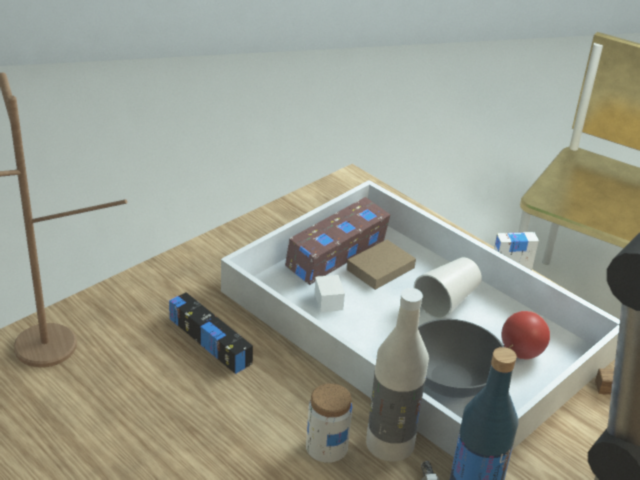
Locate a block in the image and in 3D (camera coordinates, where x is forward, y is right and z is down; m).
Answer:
[329, 293], at (1.808, 0.017, 0.096)

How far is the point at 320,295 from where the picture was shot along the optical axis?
1.812m

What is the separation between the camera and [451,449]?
61.54 inches

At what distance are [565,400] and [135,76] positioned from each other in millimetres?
3151

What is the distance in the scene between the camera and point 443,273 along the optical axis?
1799 mm

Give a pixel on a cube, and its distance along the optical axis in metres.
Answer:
[604,381], 1.681 metres

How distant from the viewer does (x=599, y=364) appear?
67.74 inches

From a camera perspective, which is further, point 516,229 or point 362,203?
point 516,229

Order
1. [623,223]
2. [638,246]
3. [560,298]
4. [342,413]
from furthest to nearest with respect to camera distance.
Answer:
[623,223]
[560,298]
[342,413]
[638,246]

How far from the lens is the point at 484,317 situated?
1840 millimetres

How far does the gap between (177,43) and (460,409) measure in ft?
10.644

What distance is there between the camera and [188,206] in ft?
11.908

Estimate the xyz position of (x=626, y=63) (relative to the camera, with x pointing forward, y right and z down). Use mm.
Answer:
(2981, 907, -522)

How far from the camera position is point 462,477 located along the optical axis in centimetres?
142.0

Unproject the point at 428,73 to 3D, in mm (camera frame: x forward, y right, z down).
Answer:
(4599, 495, -760)

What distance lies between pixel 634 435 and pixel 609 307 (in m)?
2.079

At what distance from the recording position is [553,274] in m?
3.430

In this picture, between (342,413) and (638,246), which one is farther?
(342,413)

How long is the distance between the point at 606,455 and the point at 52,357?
2.943 ft
